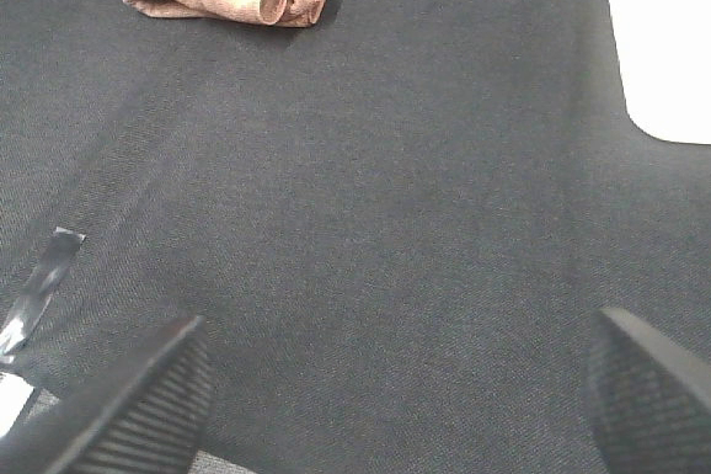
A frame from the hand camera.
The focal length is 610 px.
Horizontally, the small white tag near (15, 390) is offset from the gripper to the left.
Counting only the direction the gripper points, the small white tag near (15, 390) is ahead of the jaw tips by 19.9 cm.
